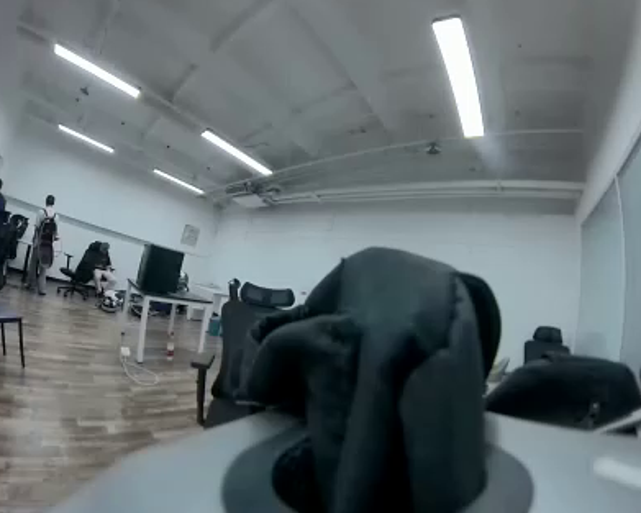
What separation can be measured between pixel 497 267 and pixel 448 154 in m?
1.804

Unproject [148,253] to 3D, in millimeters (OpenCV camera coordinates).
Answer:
(-1900, -48, 2522)

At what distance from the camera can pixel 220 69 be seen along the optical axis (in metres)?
2.912

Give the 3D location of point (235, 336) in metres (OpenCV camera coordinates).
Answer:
(-0.521, 0.476, 1.435)

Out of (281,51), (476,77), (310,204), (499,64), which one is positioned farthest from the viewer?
(310,204)

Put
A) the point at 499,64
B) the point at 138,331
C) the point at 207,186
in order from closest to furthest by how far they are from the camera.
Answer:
the point at 499,64, the point at 138,331, the point at 207,186

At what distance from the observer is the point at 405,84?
266.6 centimetres

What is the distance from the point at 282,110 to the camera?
3638 mm

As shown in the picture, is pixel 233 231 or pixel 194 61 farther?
pixel 233 231

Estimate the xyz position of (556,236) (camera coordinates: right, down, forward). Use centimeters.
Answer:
(291.4, -28.3, 223.9)

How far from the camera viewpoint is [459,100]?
1.694 meters

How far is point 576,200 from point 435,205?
1978 mm

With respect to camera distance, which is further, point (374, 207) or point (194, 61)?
point (374, 207)

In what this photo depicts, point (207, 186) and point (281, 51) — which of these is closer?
point (281, 51)

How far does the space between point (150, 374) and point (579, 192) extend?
501.1 centimetres

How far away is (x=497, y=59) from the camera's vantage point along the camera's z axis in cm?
175.1

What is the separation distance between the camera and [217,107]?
12.101ft

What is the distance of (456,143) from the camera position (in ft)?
9.527

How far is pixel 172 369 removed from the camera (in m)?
2.388

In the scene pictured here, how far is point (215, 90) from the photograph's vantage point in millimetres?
3322

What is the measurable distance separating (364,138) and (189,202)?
16.702 ft

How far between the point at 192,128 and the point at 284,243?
2.806 meters

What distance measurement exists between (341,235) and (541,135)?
3.430m
